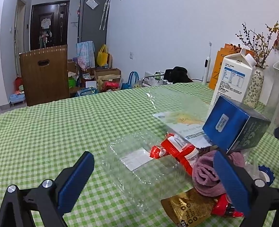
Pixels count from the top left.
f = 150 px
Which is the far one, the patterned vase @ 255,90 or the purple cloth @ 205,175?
patterned vase
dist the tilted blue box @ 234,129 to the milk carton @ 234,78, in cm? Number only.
15.7
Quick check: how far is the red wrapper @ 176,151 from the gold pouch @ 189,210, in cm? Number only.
9.4
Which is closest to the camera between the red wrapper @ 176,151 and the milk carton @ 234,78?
red wrapper
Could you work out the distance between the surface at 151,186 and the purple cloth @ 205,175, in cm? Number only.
7.1
